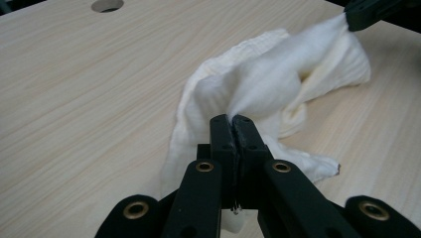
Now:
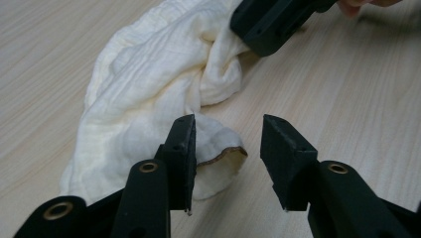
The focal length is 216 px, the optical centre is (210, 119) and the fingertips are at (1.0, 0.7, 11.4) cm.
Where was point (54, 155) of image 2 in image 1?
[150, 154]
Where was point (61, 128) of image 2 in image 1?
[155, 132]
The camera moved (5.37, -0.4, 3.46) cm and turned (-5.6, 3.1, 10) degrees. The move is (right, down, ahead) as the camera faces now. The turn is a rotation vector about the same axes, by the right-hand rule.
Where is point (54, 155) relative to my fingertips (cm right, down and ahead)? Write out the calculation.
In image 1: (150, 154)
Lens distortion: small
Without the rotation = (150, 154) rotated by (5.6, -3.1, -10) degrees = (143, 144)
Shift in x = 143 - 54 = 89 px
Pixels from centre = 143 - 210 = -67 px
Depth = (focal length · move right - pixels from centre · move ahead) / shift = (216 · 5.37 - (-67) · 3.46) / 89 = (1159.92 - (-231.82)) / 89 = 1391.74 / 89 = 15.6 cm
Right of the camera = (x - centre x) · depth / focal length = (54 - 210) · 15.6 / 216 = -11.3 cm
Down from the camera = (y - centre y) · depth / focal length = (155 - 119) · 15.6 / 216 = 2.6 cm
From the fingertips = (right, down, depth) - fingertips = (-11.3, 2.6, 15.6) - (1.0, 0.7, 11.4) = (-12.3, 1.9, 4.2) cm
Between the fingers? no
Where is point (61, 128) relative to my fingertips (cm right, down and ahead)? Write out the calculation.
In image 1: (155, 132)
Lens distortion: small
Without the rotation = (155, 132) rotated by (5.6, -3.1, -10) degrees = (144, 122)
Shift in x = 144 - 61 = 83 px
Pixels from centre = 144 - 210 = -66 px
Depth = (focal length · move right - pixels from centre · move ahead) / shift = (216 · 5.37 - (-66) · 3.46) / 83 = (1159.92 - (-228.36)) / 83 = 1388.28 / 83 = 16.7 cm
Right of the camera ≈ -11.7 cm
Down from the camera ≈ 0.7 cm
From the fingertips = (right, down, depth) - fingertips = (-11.7, 0.7, 16.7) - (1.0, 0.7, 11.4) = (-12.7, 0.0, 5.3) cm
Between the fingers? no
